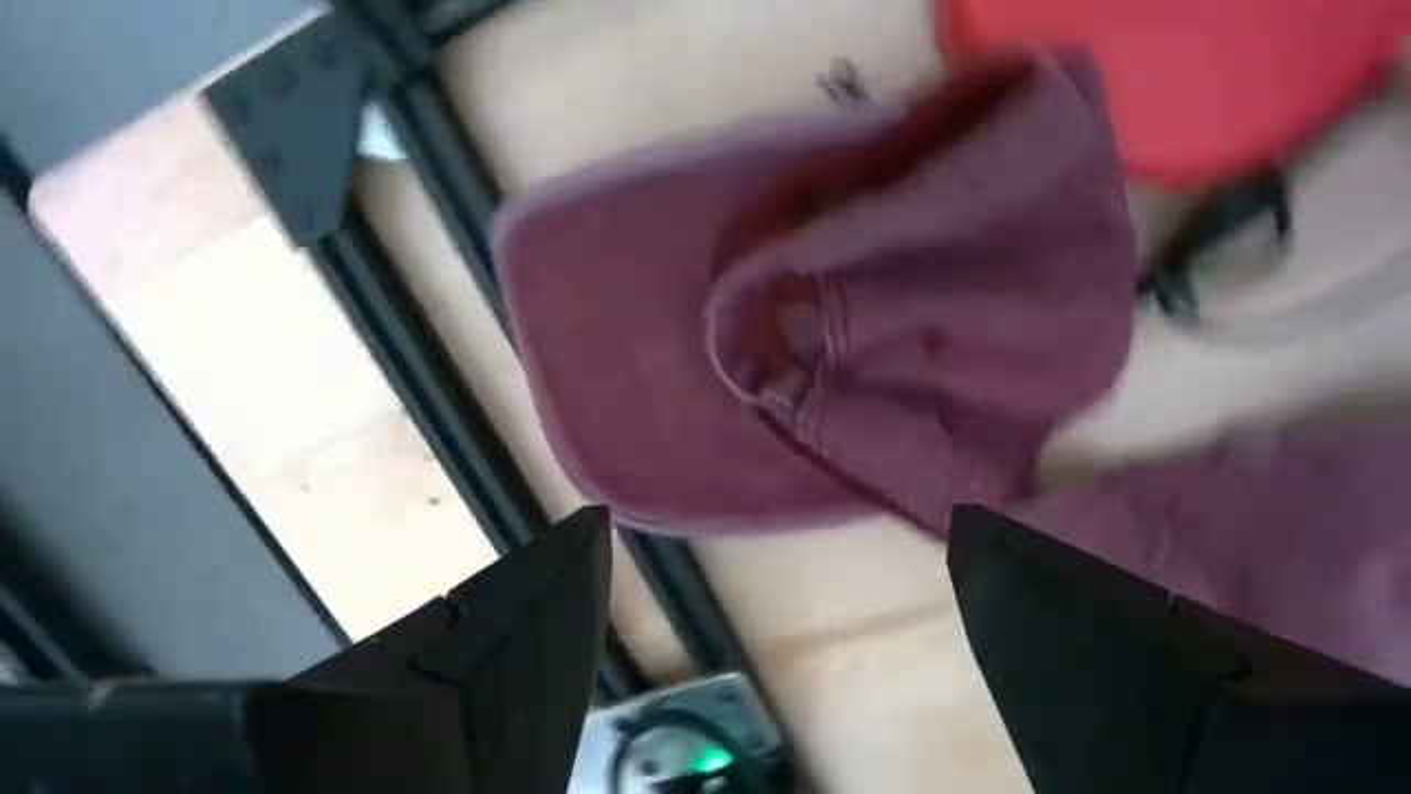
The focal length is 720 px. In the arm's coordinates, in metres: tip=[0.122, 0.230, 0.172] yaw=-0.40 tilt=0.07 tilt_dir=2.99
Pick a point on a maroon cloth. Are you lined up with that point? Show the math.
Maroon cloth: at (821, 294)
Where the gripper would land: (770, 303)
Error right in the picture ≈ 0.018 m
Error up in the picture ≈ 0.002 m
Picture right, in the arm's axes = (cos(yaw), sin(yaw)) = (cos(-0.40), sin(-0.40)) = (0.921, -0.389)
Picture up, in the arm's axes = (-sin(yaw), cos(yaw)) = (0.389, 0.921)
Move = error right × picture right + error up × picture up = 0.018 × (0.921, -0.389) + 0.002 × (0.389, 0.921) = (0.017, -0.005) m
New position = tip + move = (0.122, 0.230) + (0.017, -0.005) = (0.139, 0.225) m
Distance to move = √(0.017² + (-0.005)²) = 0.018 m
Lined up (within 0.02 m)? 0.018 < 0.02, so yes
